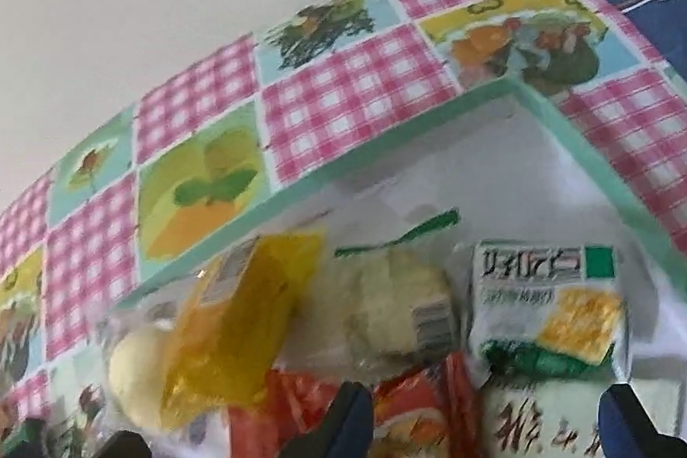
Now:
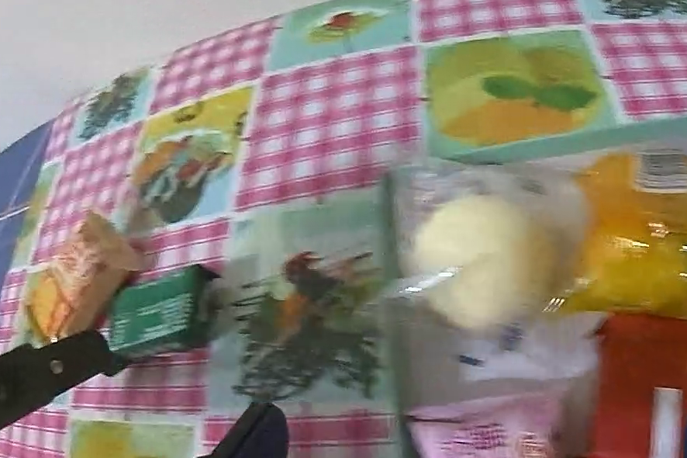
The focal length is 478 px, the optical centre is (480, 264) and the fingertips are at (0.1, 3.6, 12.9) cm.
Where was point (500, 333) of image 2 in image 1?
[180, 433]
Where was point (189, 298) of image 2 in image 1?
[31, 442]
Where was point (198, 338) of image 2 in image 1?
out of view
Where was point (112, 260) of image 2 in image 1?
out of view
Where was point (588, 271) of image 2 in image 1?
[175, 387]
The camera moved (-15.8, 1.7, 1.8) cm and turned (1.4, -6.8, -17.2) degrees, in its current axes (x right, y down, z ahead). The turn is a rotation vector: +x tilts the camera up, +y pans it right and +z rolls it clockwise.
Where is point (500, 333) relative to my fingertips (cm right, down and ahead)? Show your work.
In image 1: (180, 433)
Lens distortion: too large to triangulate
Depth by eye ≈ 19.9 cm
Right of the camera = (x − centre x) × depth ÷ focal length = (500 − 480) × 19.9 ÷ 478 = 0.8 cm
Down from the camera = (y − centre y) × depth ÷ focal length = (333 − 264) × 19.9 ÷ 478 = 2.9 cm
From the fingertips = (right, down, depth) − fingertips = (0.8, 2.9, 19.9) − (0.1, 3.6, 12.9) = (0.7, -0.7, 7.0) cm
Between the fingers? no
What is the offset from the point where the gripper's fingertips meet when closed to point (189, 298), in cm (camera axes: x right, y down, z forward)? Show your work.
In image 1: (31, 442)
Lens distortion: too large to triangulate
Depth by eye ≈ 21.2 cm
Right of the camera ≈ -14.9 cm
Down from the camera ≈ 1.7 cm
From the fingertips = (right, down, depth) − fingertips = (-14.9, 1.7, 21.2) − (0.1, 3.6, 12.9) = (-15.0, -1.9, 8.3) cm
Between the fingers? no
